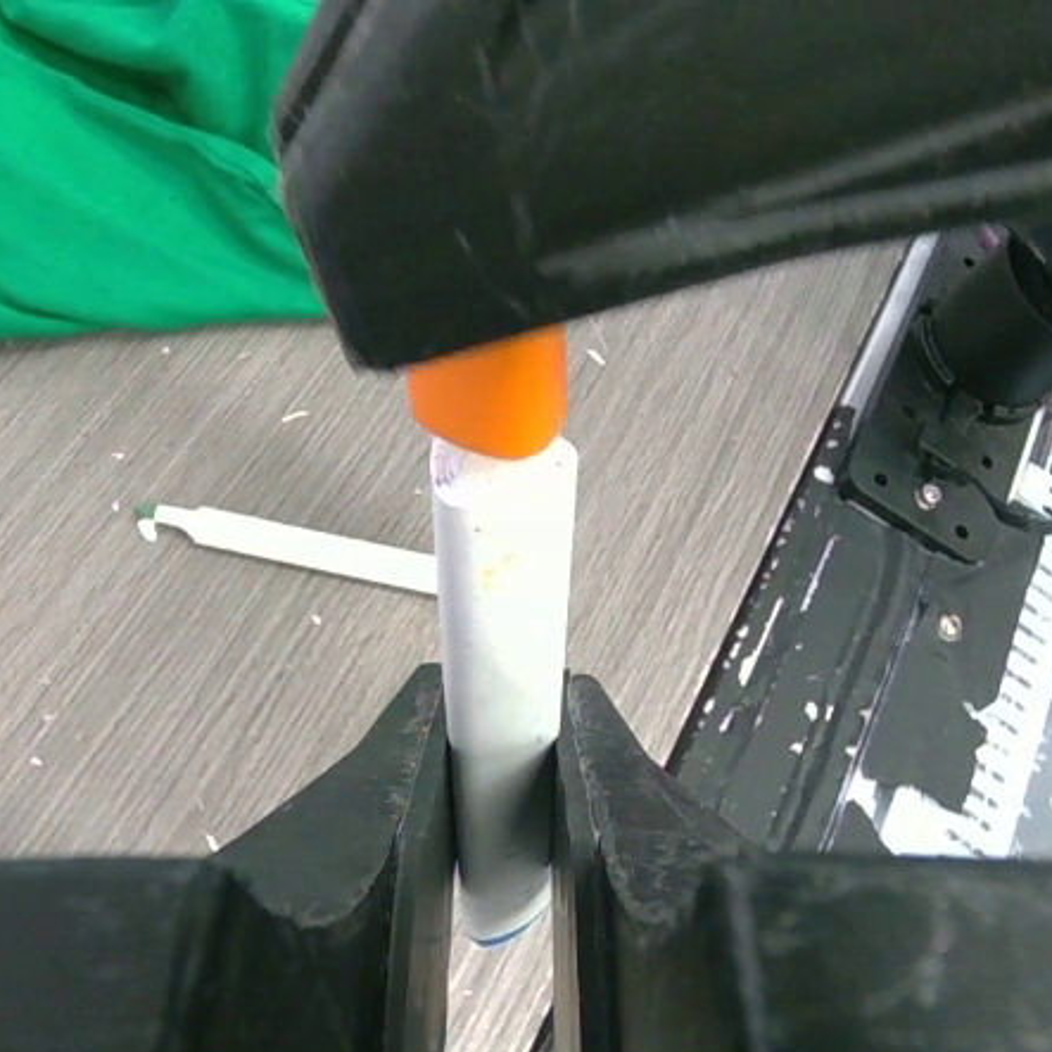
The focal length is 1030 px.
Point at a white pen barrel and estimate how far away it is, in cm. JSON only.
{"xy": [499, 497], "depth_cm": 8.7}
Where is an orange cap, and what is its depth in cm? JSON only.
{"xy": [485, 390], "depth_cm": 7.8}
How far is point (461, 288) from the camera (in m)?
0.058
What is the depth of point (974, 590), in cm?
41.8
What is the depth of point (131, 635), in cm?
32.3
